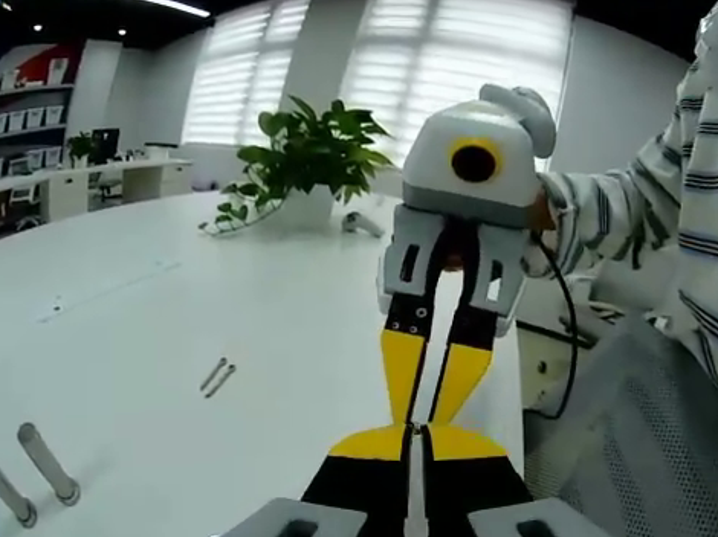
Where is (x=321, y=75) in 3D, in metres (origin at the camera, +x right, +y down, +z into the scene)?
(-0.398, -1.730, 2.535)

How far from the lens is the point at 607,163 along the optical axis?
1670 millimetres

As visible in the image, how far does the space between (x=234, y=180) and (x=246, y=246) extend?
9.635 ft

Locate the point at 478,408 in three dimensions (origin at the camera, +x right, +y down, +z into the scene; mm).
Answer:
(121, 146, 297)

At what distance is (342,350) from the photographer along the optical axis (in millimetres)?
374

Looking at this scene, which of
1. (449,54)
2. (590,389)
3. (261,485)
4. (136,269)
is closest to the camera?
(261,485)

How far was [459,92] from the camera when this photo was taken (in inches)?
82.90

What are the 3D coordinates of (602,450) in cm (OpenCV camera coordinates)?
(20.3, 15.8, 18.5)

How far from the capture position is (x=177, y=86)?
11.357 feet

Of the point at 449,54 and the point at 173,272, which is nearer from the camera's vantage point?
the point at 173,272

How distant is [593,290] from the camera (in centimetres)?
149.8

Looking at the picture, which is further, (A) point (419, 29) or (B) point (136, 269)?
(A) point (419, 29)

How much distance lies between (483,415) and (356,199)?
1.306 meters

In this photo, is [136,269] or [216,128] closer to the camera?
[136,269]

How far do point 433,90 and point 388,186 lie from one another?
852 millimetres

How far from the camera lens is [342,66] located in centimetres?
243.7

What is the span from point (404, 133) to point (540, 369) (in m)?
1.961

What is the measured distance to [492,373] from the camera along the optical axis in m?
0.362

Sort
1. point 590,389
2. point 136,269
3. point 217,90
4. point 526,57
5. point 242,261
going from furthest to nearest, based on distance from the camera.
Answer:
point 217,90, point 526,57, point 242,261, point 136,269, point 590,389

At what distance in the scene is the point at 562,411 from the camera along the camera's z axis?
0.814 ft

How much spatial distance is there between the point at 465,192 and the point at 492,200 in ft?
0.053

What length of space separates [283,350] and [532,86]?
2.468 metres

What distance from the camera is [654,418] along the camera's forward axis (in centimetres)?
15.3
